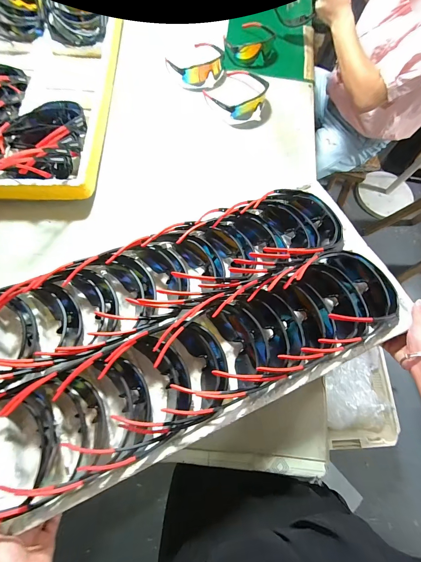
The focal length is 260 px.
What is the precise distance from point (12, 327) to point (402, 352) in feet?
2.26

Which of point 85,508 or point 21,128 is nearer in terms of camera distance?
point 21,128

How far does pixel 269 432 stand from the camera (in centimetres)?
44.7

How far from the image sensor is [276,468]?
433 mm

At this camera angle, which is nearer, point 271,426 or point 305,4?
point 271,426

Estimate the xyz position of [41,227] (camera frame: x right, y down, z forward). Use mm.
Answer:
(-366, -116, 559)

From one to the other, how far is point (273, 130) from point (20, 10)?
0.83 metres

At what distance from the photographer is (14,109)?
0.61 meters

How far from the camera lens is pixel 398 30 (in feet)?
2.35

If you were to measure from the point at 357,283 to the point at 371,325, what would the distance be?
9.1 cm

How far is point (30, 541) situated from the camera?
1.113 ft

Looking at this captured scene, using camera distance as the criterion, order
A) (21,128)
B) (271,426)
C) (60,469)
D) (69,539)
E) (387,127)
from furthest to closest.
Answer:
(69,539), (387,127), (21,128), (271,426), (60,469)

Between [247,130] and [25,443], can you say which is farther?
[247,130]

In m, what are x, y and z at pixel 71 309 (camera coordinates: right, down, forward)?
(-0.250, 0.050, 0.463)

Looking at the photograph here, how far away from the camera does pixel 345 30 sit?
2.328 feet

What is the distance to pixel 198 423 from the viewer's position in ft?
1.27

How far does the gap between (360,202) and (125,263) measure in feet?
5.45

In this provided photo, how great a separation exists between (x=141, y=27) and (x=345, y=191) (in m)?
1.04

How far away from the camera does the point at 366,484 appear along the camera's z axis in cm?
113.8

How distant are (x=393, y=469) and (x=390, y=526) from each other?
0.21 m

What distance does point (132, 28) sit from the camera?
82.2 centimetres

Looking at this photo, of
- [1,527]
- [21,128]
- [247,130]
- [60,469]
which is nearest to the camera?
[1,527]

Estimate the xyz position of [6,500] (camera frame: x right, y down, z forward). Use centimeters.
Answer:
(-26.6, 28.5, 33.6)
